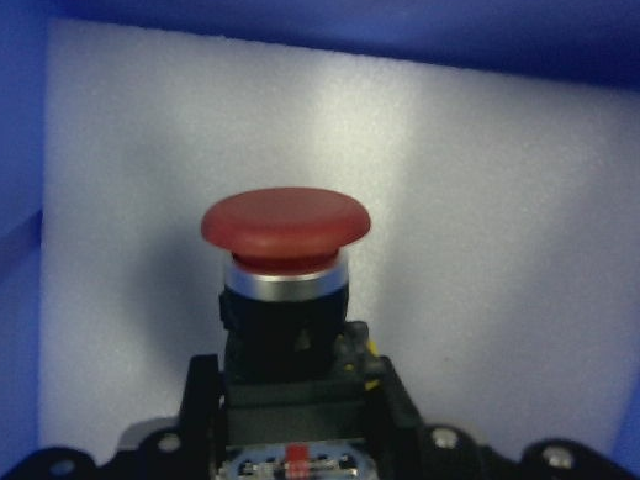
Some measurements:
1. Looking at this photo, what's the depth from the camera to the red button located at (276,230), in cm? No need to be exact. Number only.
13
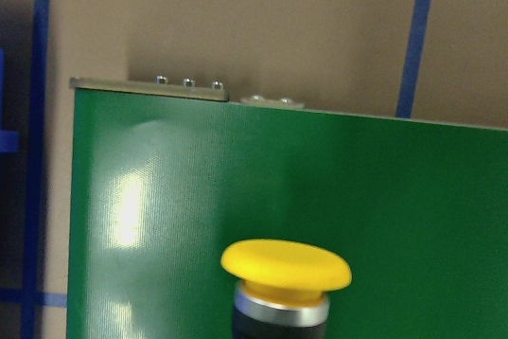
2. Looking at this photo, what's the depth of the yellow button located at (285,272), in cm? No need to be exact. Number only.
14
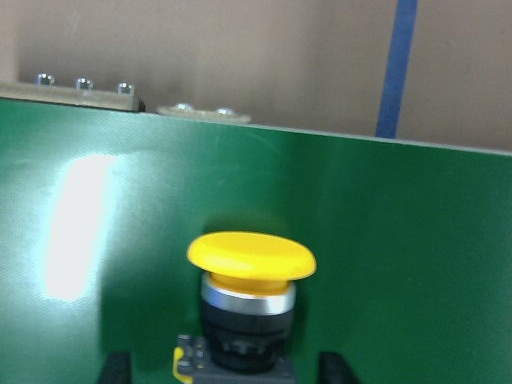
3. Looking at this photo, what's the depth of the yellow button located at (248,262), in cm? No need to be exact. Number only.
15
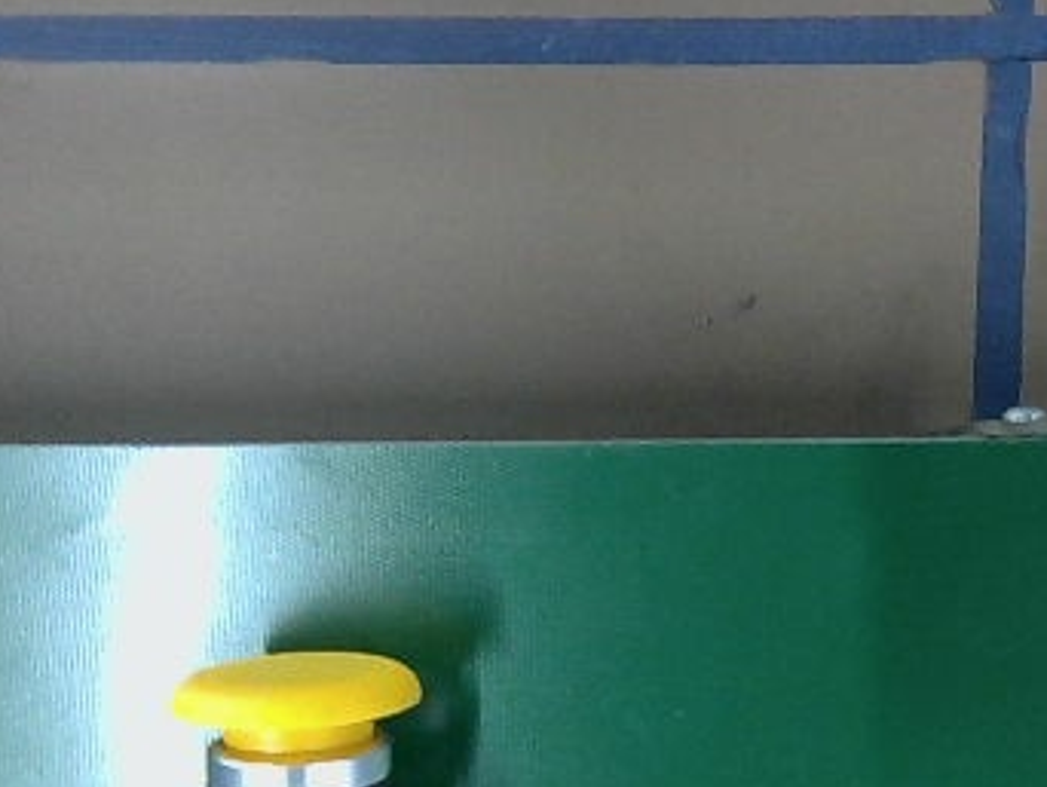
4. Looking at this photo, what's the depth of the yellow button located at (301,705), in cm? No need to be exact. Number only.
23
